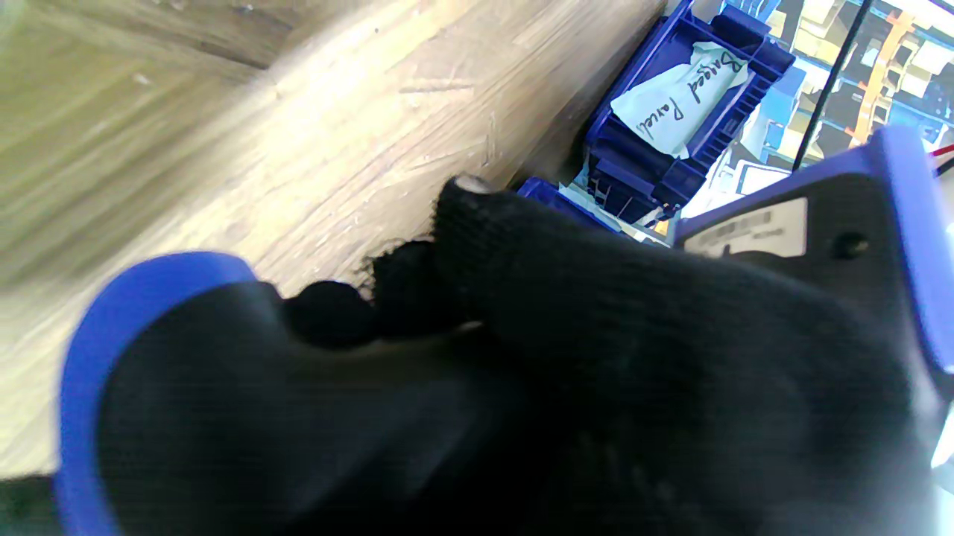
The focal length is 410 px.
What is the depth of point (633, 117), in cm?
43.9
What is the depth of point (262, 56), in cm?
10.0
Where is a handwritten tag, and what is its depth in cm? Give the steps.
Location: (682, 97)
Opposite edges: (641, 139), (716, 44)
Size in pixels = √((716 − 641)² + (139 − 44)²) = 121 px
Real size ≈ 12.9 cm
Distance = focal length × real size ÷ size in pixels = 410 × 12.9 ÷ 121 = 43.7 cm
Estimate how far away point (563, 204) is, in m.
0.353
